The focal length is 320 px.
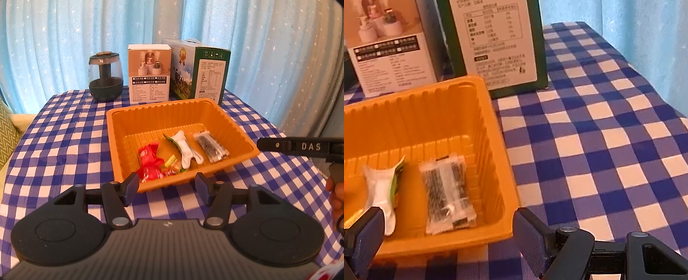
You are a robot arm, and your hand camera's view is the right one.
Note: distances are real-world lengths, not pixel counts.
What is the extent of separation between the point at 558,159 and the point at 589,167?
3.6cm

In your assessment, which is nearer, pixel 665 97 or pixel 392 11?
pixel 392 11

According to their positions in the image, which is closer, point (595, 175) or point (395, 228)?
point (395, 228)

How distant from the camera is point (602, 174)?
0.34m

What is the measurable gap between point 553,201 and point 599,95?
187mm

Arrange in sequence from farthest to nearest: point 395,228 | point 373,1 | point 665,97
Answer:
point 665,97 > point 373,1 > point 395,228

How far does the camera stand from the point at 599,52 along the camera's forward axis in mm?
544

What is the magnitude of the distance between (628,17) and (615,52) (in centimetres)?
24.6

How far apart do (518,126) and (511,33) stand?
12.0 centimetres

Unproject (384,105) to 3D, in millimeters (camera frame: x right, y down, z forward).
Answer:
(-154, -41, 361)

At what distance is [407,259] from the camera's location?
27.5 cm

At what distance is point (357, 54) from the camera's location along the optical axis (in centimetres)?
47.6

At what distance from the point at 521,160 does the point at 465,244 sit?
0.16 m

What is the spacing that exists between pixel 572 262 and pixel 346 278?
5.5 centimetres

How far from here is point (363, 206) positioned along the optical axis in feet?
1.06

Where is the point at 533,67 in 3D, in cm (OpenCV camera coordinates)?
(2.6, -9.9, 44.6)

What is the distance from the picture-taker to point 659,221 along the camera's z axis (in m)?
0.28

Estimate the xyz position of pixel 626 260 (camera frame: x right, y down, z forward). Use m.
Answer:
(0.031, 0.032, 0.081)

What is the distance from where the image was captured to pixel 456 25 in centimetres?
39.0

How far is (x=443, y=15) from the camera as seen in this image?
378 millimetres

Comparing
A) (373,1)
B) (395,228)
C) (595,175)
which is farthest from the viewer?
(373,1)

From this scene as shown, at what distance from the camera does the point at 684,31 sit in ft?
2.25
